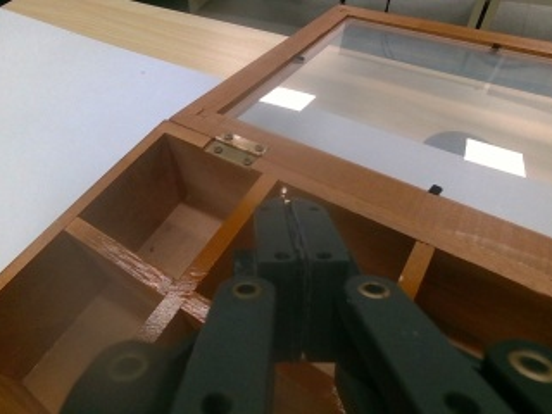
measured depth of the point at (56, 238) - 6 in.
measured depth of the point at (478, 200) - 8 in.
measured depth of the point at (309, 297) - 3 in.
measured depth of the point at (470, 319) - 6 in.
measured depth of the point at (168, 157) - 7 in.
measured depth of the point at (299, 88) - 9 in.
